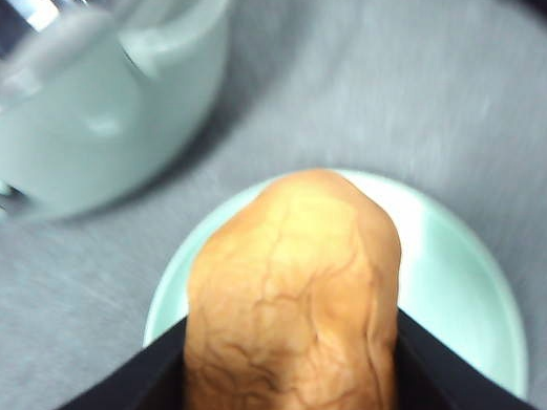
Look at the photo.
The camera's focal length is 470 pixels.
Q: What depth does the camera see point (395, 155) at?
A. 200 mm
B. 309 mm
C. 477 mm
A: B. 309 mm
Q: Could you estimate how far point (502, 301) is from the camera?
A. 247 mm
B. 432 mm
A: A. 247 mm
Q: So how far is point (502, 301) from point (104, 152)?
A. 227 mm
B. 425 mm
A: A. 227 mm
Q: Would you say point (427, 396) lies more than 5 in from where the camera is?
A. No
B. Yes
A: A. No
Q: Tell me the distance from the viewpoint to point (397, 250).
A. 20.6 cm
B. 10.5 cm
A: B. 10.5 cm
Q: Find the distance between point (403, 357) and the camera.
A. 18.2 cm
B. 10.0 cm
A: B. 10.0 cm
